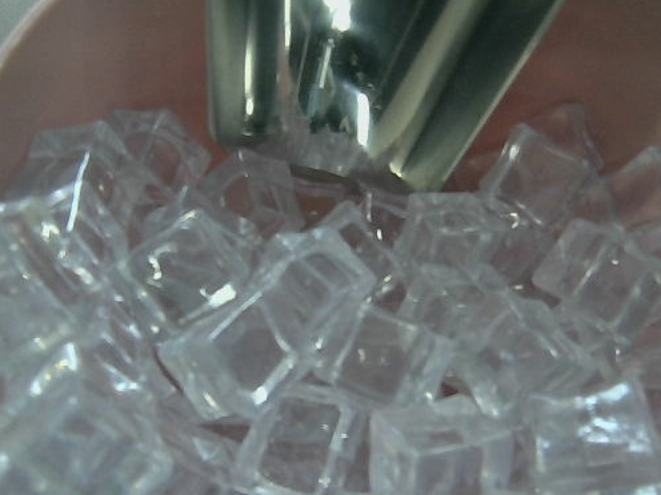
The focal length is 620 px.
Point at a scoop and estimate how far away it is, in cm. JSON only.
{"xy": [421, 37], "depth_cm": 14.7}
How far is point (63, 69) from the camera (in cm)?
15.3
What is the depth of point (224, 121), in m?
0.17
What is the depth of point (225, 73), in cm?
16.7
